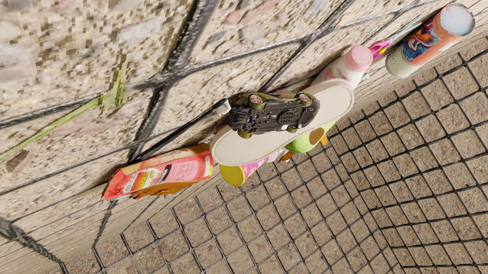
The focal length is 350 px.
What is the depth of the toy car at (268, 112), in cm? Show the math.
Edges: (228, 113), (317, 113)
Physical size parallel to the image plane ≈ 13.7 cm
Size in the image = 317 - 228 = 89 px
Depth = focal length × physical size / size in the image = 350 × 13.7 / 89 = 53.9 cm
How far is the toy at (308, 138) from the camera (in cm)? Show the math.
Edges: (278, 162), (337, 120)
Physical size parallel to the image plane ≈ 17.9 cm
Size in the image = √((337 - 278)² + (162 - 120)²) = 72 px
Depth = focal length × physical size / size in the image = 350 × 17.9 / 72 = 87.0 cm
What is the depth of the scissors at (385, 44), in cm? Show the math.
Edges: (371, 52), (422, 15)
Physical size parallel to the image plane ≈ 11.8 cm
Size in the image = √((422 - 371)² + (52 - 15)²) = 63 px
Depth = focal length × physical size / size in the image = 350 × 11.8 / 63 = 65.6 cm
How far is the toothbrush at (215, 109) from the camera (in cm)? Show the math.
Edges: (137, 160), (228, 100)
Physical size parallel to the image plane ≈ 16.3 cm
Size in the image = √((228 - 137)² + (160 - 100)²) = 109 px
Depth = focal length × physical size / size in the image = 350 × 16.3 / 109 = 52.3 cm
